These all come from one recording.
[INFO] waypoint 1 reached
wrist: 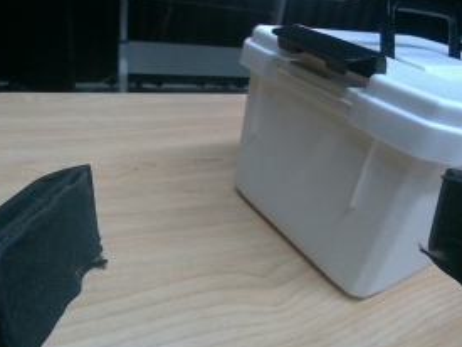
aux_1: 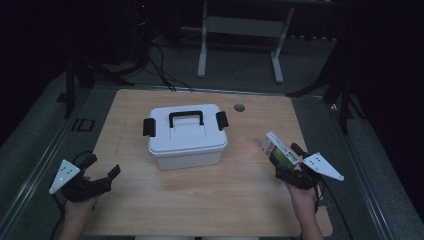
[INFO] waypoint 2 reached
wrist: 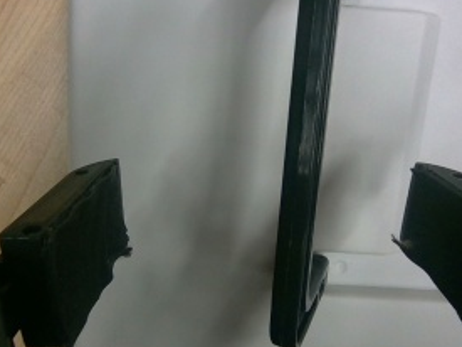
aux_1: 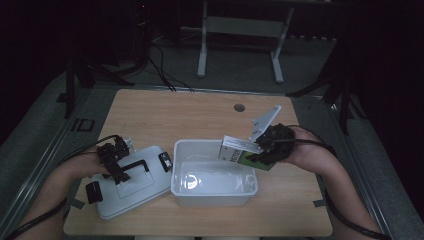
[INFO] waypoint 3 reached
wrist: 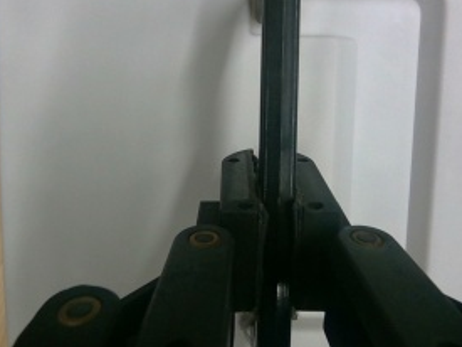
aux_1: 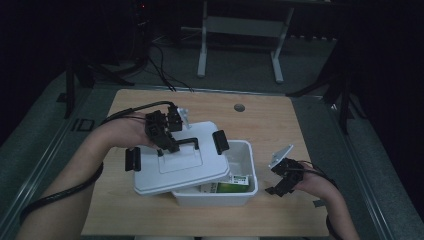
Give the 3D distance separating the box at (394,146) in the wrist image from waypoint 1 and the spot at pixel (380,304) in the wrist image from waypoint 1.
About 125 millimeters.
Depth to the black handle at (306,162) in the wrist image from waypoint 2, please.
It's 85 millimeters away.
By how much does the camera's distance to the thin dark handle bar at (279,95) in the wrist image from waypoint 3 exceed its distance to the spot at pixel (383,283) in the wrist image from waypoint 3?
The gap is 22 millimeters.
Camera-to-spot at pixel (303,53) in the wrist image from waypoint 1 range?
Roughly 238 millimeters.
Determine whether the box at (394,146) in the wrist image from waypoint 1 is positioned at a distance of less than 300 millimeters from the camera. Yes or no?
yes
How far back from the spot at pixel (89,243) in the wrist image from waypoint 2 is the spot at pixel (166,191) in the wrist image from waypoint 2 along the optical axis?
The spot at pixel (166,191) in the wrist image from waypoint 2 is farther by 71 millimeters.
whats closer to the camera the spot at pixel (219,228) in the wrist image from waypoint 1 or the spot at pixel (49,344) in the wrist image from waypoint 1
the spot at pixel (49,344) in the wrist image from waypoint 1
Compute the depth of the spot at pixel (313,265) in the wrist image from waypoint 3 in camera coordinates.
The depth is 79 millimeters.
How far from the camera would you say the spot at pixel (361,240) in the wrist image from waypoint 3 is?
About 72 millimeters.
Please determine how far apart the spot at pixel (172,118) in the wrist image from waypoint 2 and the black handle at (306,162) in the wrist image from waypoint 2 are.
Straight line: 75 millimeters.
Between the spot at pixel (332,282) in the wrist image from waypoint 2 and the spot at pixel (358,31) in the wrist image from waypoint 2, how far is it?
~101 millimeters
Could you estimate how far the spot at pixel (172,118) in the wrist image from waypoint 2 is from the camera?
I'd say 145 millimeters.
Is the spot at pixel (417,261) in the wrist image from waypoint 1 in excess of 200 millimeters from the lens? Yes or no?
yes
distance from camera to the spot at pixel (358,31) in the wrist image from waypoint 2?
It's roughly 137 millimeters from the lens.
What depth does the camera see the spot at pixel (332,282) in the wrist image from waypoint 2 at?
Roughly 155 millimeters from the viewpoint.
